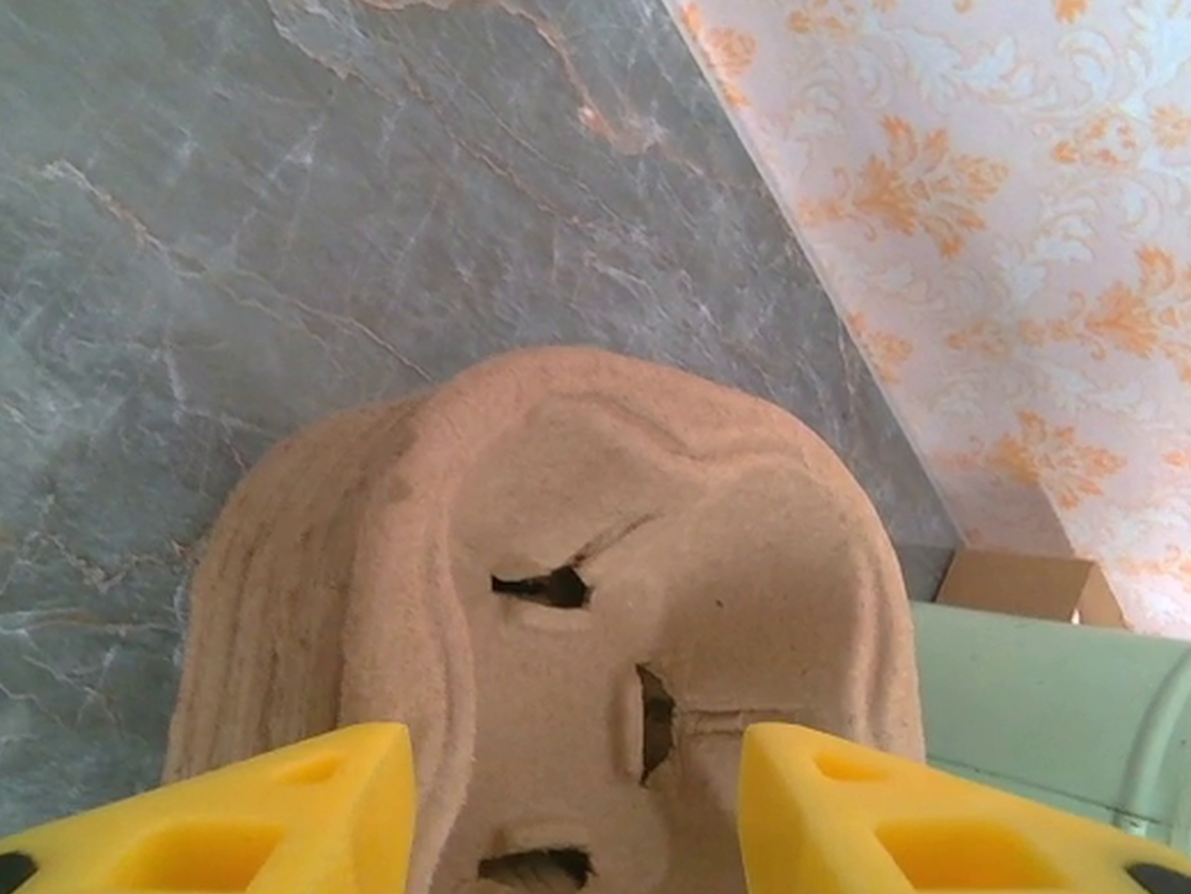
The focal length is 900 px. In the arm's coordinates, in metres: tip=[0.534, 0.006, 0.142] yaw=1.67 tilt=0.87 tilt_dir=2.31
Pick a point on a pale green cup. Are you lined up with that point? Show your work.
Pale green cup: pixel (1125, 750)
Going straight down, the gripper lands at: (467, 727)
Error right in the image ≈ 0.138 m
Error up in the image ≈ -0.029 m
Image right, in the arm's axes = (cos(yaw), sin(yaw)) = (cos(1.67), sin(1.67)) = (-0.099, 0.995)
Image up, in the arm's axes = (-sin(yaw), cos(yaw)) = (-0.995, -0.099)
Move = error right × image right + error up × image up = 0.138 × (-0.099, 0.995) + (-0.029) × (-0.995, -0.099) = (0.015, 0.140) m
Target = tip + move = (0.534, 0.006) + (0.015, 0.140) = (0.549, 0.146) m
Length of the move = √(0.015² + 0.140²) = 0.141 m
Lined up (within 0.02 m)? 0.141 ≥ 0.02, so no
